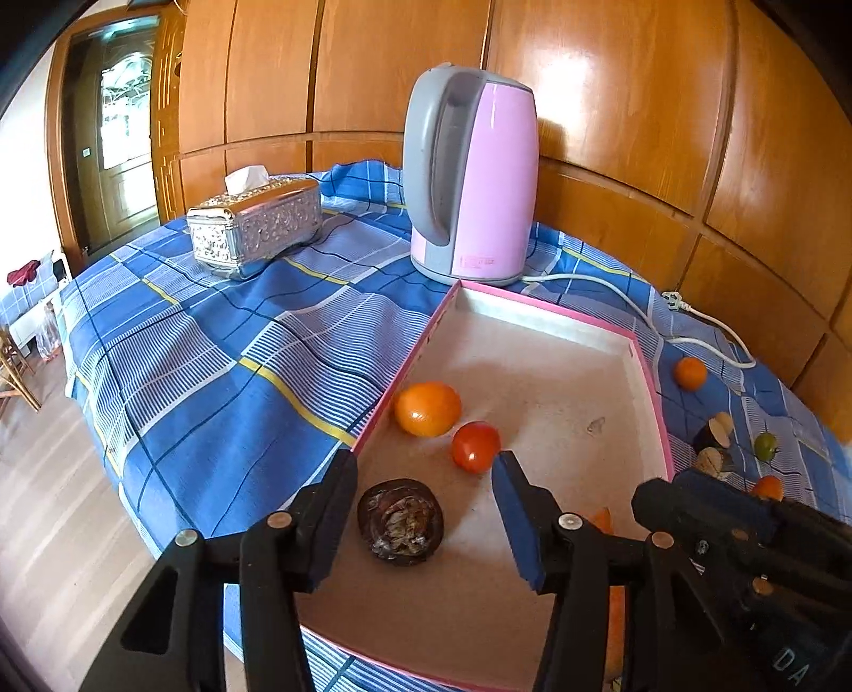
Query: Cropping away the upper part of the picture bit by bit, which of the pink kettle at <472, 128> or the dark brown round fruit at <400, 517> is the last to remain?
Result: the dark brown round fruit
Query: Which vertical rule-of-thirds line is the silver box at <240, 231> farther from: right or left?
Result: right
